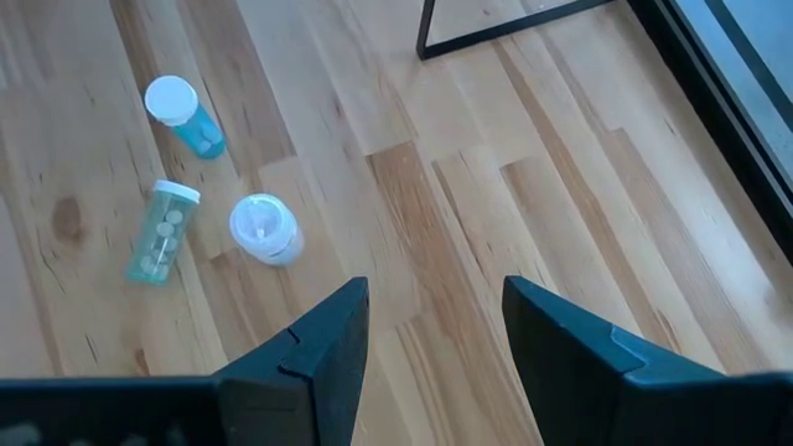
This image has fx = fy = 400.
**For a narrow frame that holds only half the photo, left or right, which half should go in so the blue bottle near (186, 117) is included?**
left

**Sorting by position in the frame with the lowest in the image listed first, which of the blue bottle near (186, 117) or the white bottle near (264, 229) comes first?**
the white bottle

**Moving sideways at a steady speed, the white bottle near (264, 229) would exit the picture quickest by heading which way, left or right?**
left

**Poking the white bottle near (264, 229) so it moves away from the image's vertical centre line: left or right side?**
right

